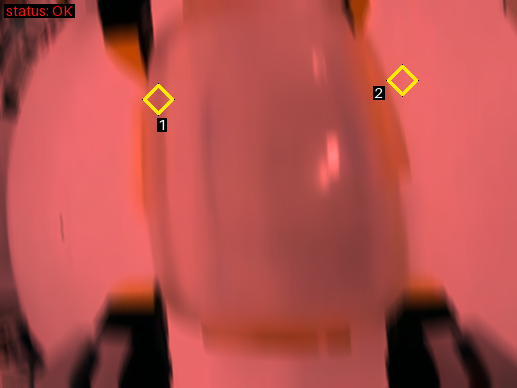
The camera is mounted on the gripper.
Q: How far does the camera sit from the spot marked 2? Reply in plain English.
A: I'd estimate 5.1 inches.
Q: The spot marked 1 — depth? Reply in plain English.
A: 4.3 inches, roughly.
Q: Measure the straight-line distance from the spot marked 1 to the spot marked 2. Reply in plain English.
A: The distance is about 6.3 inches.
